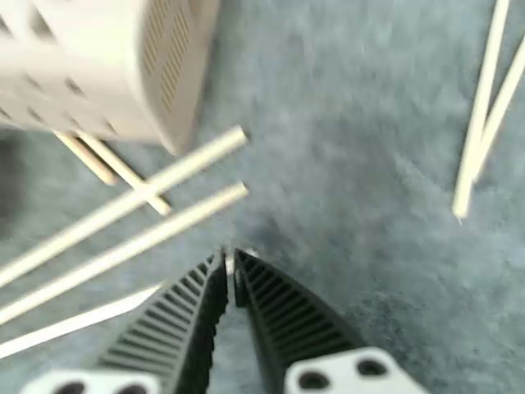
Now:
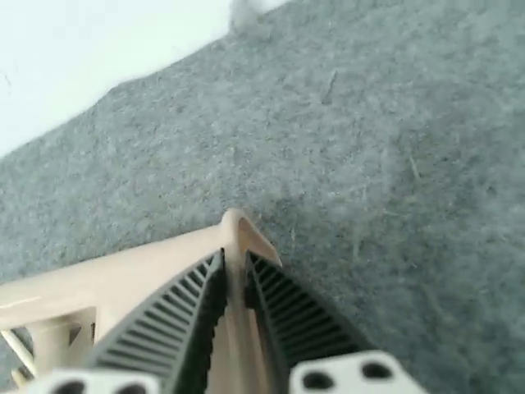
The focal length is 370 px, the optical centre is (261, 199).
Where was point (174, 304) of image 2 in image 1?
on the gripper
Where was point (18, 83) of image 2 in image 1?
out of view
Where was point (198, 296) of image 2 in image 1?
on the gripper
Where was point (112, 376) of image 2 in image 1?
on the gripper
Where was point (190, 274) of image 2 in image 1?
on the gripper
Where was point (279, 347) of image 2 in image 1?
on the gripper
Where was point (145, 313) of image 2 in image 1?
on the gripper
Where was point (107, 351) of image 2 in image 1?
on the gripper
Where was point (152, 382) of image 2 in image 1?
on the gripper
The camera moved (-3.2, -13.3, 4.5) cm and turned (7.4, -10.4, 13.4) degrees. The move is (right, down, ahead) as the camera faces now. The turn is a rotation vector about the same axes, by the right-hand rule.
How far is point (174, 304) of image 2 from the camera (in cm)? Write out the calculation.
Match in image 1: it moves with the camera, so can't triangulate
Estimated depth ≈ 10.0 cm
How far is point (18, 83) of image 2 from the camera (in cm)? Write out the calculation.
Match in image 1: out of view, so can't triangulate
Estimated depth ≈ 31.8 cm
